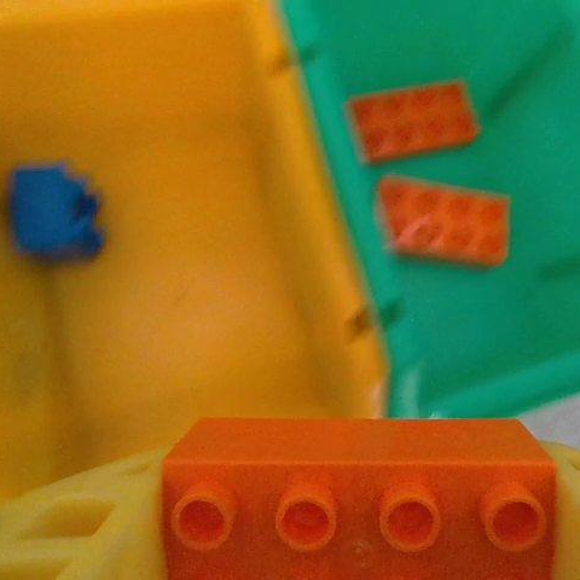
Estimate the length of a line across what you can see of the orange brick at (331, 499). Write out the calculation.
True span ≈ 6.0 cm
Edge pixels: (163, 499), (555, 499)
Span in pixels = 555 - 163 = 392 px
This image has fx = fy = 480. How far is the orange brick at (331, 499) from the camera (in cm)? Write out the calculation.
Distance from the camera = focal length · true span / span in pixels = 480 · 6.0 / 392 = 7.3 cm
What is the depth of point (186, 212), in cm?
21.4
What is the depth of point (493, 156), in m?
0.246
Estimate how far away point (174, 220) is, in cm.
21.2
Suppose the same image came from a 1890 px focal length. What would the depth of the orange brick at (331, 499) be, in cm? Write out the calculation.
Distance from the camera = focal length · true span / span in pixels = 1890 · 6.0 / 392 = 28.9 cm
